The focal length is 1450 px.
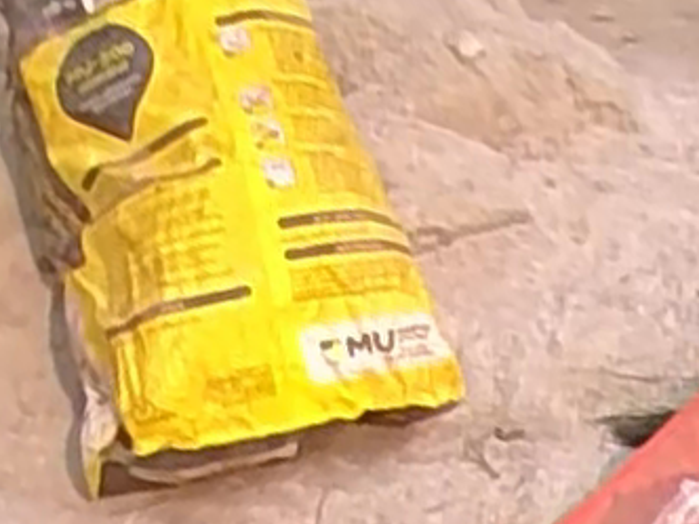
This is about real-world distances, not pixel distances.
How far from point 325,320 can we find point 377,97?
0.641m

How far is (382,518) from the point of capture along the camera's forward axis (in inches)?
52.00

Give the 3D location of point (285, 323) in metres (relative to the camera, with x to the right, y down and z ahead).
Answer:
(-0.057, 0.056, 1.354)

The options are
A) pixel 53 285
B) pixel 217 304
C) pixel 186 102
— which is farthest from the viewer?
pixel 53 285

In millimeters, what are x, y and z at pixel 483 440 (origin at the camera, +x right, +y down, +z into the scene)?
(131, 176, 1420)

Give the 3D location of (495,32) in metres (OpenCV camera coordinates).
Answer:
(0.210, -0.330, 2.089)

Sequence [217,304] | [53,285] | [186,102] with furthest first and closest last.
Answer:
[53,285] > [186,102] > [217,304]

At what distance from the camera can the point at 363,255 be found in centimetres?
139.5

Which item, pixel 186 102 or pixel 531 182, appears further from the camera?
pixel 531 182

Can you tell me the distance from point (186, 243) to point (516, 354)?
0.388 meters

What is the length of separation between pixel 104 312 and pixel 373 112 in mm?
629

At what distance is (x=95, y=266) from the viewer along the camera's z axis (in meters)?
1.454

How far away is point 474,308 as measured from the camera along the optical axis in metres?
1.682

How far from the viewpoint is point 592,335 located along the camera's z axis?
5.174ft

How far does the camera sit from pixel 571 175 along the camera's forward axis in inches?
74.44

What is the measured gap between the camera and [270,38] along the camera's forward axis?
151.6cm

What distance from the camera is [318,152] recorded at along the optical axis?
1.437 metres

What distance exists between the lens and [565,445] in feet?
4.493

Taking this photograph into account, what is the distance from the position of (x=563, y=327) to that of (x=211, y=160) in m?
0.434

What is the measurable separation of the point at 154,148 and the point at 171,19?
0.173 meters

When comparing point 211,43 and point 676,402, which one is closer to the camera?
point 676,402

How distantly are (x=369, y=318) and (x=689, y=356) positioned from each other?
35.0 centimetres

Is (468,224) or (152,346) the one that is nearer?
(152,346)
